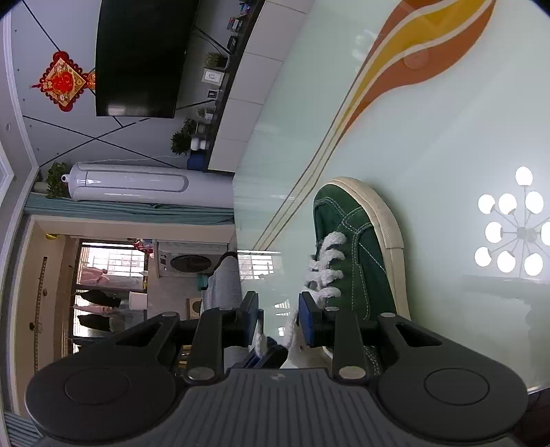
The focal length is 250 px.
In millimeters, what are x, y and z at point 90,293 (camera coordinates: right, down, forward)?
(-2691, 789, 2937)

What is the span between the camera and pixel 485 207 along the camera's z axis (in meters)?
0.15

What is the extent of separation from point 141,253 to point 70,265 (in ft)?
4.08

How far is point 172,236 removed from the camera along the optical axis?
103.16 inches

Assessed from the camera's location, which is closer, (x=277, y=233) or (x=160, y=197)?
(x=277, y=233)

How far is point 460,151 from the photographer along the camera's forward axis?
17.5cm

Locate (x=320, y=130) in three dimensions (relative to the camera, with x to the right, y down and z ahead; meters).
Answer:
(0.070, -0.177, 0.392)

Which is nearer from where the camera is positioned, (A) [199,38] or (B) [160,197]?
(A) [199,38]

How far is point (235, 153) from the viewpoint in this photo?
7.231 feet

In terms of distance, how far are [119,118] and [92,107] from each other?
0.32 m

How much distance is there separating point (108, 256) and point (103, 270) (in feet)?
0.84

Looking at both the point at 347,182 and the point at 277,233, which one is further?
the point at 277,233

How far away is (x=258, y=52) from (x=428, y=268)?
6.003ft

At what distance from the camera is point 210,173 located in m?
2.43

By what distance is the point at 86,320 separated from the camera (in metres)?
2.78

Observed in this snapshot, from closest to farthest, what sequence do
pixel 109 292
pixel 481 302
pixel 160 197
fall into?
pixel 481 302
pixel 160 197
pixel 109 292

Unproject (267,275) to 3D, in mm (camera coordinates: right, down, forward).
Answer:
(-21, 81, 566)

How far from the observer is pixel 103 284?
322.1 centimetres

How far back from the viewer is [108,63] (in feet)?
4.48

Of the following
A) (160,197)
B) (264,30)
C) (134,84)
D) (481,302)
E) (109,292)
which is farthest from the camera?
(109,292)

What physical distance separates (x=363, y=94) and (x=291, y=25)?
158.8 cm

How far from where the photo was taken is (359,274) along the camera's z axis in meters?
0.20

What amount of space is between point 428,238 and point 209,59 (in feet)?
7.19
